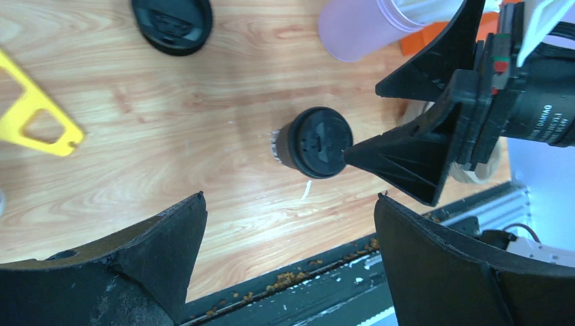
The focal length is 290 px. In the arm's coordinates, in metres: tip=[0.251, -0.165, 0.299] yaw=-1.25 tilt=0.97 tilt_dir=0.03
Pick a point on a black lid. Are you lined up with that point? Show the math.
Black lid: at (174, 20)
Where the gripper would land if lowered straight down: (209, 181)
Gap right in the image ≈ -0.053 m
Gap up in the image ≈ 0.198 m
Image right, in the arm's axes = (cos(yaw), sin(yaw)) = (cos(-1.25), sin(-1.25)) = (0.315, -0.949)
Image up, in the arm's axes = (-sin(yaw), cos(yaw)) = (0.949, 0.315)
Move = gap right * image right + gap up * image up = -0.053 * (0.315, -0.949) + 0.198 * (0.949, 0.315) = (0.171, 0.113) m
New position = tip + move = (0.251, -0.165) + (0.171, 0.113) = (0.422, -0.052) m
Distance to move = sqrt(0.171^2 + 0.113^2) = 0.205 m
Lined up (within 0.02 m)? 0.205 >= 0.02, so no
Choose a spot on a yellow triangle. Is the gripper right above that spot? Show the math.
Yellow triangle: at (32, 102)
Where the gripper would land if lowered straight down: (209, 181)
Gap right in the image ≈ -0.196 m
Gap up in the image ≈ 0.087 m
Image right, in the arm's axes = (cos(yaw), sin(yaw)) = (cos(-1.25), sin(-1.25)) = (0.315, -0.949)
Image up, in the arm's axes = (-sin(yaw), cos(yaw)) = (0.949, 0.315)
Move = gap right * image right + gap up * image up = -0.196 * (0.315, -0.949) + 0.087 * (0.949, 0.315) = (0.021, 0.213) m
New position = tip + move = (0.251, -0.165) + (0.021, 0.213) = (0.272, 0.048) m
Distance to move = sqrt(0.021^2 + 0.213^2) = 0.214 m
Lined up (within 0.02 m)? 0.214 >= 0.02, so no
